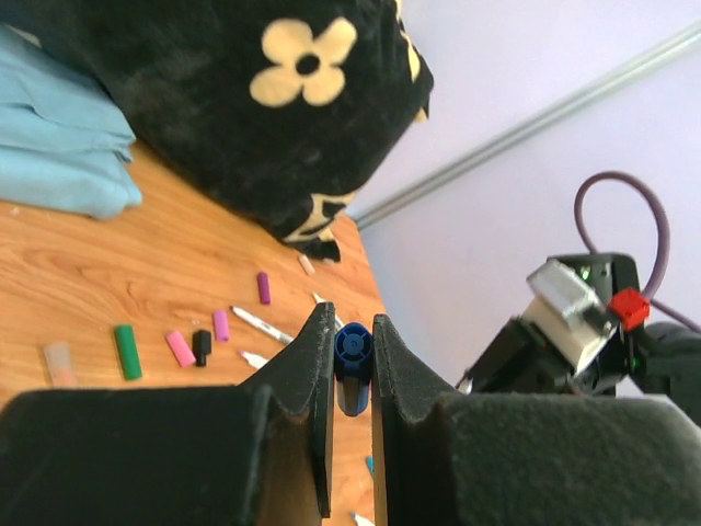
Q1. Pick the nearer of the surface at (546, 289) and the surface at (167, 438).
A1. the surface at (167, 438)

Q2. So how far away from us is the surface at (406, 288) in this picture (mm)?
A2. roughly 954mm

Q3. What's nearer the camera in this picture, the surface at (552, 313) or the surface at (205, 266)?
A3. the surface at (552, 313)

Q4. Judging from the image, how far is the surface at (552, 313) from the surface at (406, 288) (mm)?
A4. roughly 649mm

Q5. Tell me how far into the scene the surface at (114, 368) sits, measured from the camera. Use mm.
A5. roughly 311mm

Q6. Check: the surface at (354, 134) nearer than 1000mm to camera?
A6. yes

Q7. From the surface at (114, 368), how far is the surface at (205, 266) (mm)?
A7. roughly 164mm

